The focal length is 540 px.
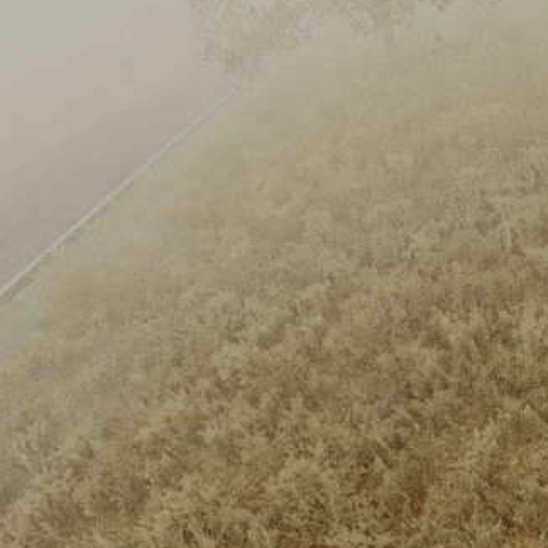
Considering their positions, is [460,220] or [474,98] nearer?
[460,220]

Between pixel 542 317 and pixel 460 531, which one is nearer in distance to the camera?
pixel 460 531

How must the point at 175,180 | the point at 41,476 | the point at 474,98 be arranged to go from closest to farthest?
the point at 41,476
the point at 474,98
the point at 175,180

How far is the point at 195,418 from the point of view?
620 cm

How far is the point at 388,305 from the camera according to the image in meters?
6.02

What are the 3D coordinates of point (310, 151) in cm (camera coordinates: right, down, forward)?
(79, -260, 1117)

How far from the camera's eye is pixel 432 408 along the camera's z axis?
4798mm

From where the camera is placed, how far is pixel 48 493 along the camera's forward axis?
5.89 meters

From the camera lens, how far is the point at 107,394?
7.39 m

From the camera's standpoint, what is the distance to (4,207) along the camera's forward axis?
51.1 ft

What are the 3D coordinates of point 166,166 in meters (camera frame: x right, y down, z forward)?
(-2.68, -2.87, 14.56)

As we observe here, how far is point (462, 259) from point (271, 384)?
269cm

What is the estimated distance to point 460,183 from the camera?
6.97m

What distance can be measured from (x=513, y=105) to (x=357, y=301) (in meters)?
5.17

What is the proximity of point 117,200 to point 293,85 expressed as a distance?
7.44 metres

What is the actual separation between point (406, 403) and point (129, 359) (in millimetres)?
3999

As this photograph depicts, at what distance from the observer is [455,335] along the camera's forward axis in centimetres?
525

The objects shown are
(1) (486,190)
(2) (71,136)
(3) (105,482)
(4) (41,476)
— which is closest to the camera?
(3) (105,482)

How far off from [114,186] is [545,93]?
1024 centimetres

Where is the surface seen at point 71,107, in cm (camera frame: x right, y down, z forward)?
(-931, -806, 2693)

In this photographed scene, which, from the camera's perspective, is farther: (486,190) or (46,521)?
(486,190)
